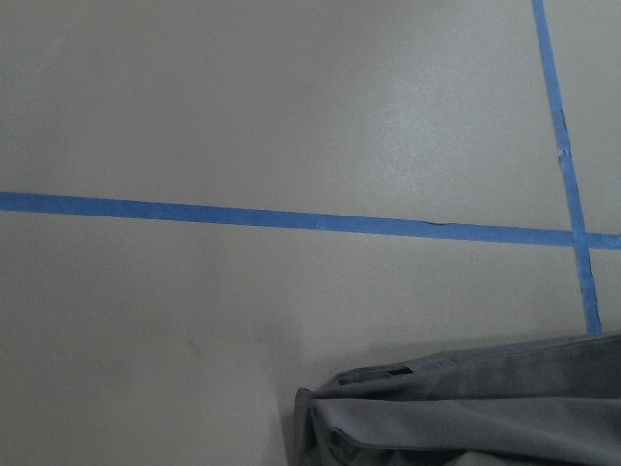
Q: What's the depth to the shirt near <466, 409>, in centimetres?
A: about 23.6 cm
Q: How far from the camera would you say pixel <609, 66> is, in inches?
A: about 13.1 in
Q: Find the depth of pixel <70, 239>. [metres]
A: about 0.237 m
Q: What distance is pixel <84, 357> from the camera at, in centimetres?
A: about 22.2 cm
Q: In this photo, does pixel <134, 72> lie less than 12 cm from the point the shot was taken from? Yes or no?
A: no
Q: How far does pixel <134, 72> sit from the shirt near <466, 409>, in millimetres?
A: about 268 mm
